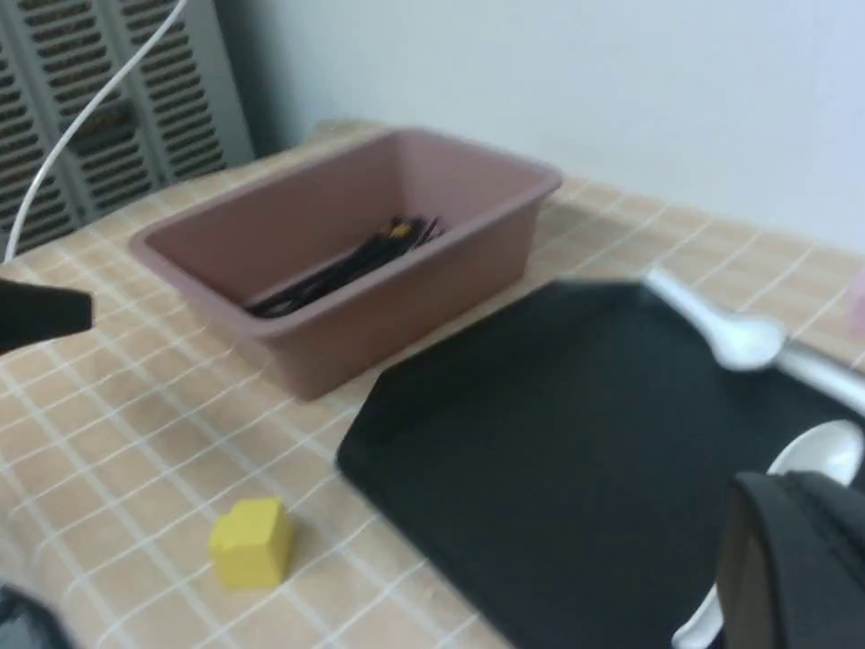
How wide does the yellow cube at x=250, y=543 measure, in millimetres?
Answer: 51
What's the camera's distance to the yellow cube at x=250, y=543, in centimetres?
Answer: 47.0
